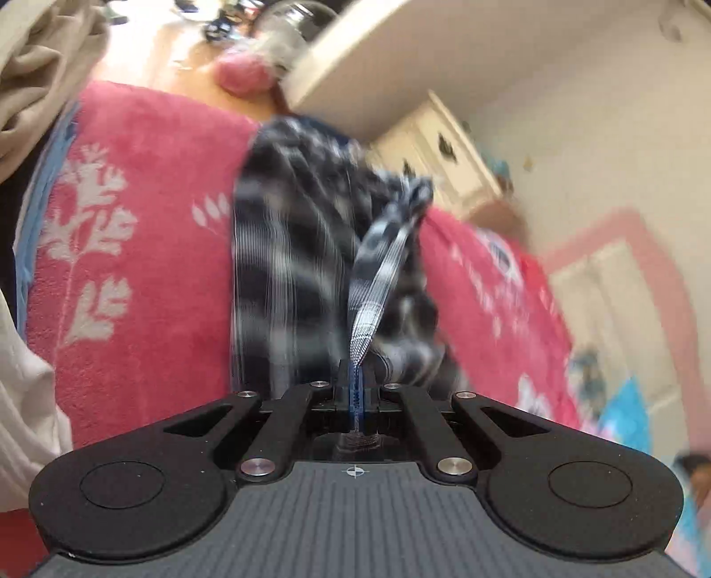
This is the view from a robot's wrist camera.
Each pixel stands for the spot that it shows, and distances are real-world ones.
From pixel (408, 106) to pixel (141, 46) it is 1217 millimetres.
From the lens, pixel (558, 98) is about 1140 millimetres away.
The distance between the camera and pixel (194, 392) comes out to 163 millimetres.
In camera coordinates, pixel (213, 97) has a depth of 1019 millimetres.
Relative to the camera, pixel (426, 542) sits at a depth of 43 millimetres.
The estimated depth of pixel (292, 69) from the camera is 1201 millimetres.
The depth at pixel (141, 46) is 838 millimetres.
